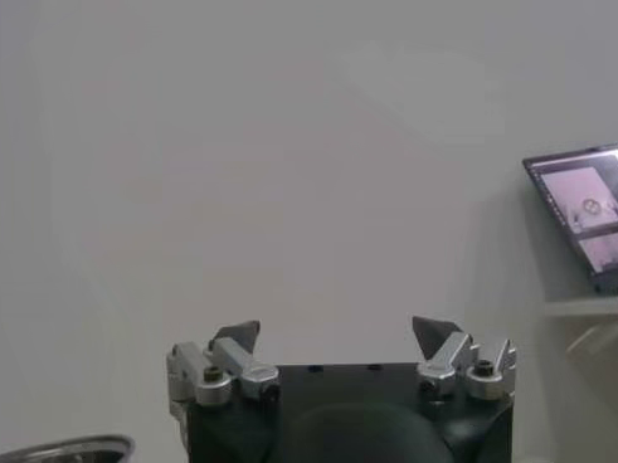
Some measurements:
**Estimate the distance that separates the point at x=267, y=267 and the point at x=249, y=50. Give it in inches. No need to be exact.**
14 inches.

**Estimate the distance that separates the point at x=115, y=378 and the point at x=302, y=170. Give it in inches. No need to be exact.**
17 inches.

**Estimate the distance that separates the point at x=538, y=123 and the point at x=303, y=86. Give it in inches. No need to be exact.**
17 inches.

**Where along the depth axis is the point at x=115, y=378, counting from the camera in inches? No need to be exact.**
24 inches.

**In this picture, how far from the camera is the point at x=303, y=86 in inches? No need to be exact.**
27 inches.

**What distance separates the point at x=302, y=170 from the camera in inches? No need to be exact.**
27 inches.

